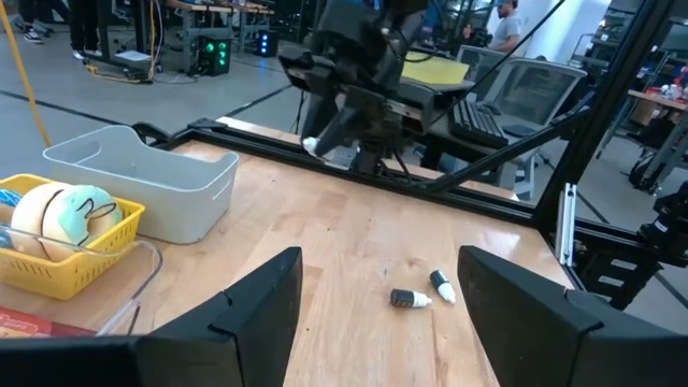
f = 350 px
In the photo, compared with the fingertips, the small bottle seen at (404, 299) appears lower.
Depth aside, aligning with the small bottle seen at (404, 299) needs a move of 0.057 metres right and 0.199 metres down.
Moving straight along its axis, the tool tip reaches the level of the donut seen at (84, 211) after 0.208 metres.
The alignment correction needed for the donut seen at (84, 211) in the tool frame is 0.263 metres left and 0.070 metres down.
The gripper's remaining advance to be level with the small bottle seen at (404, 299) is 0.249 metres.
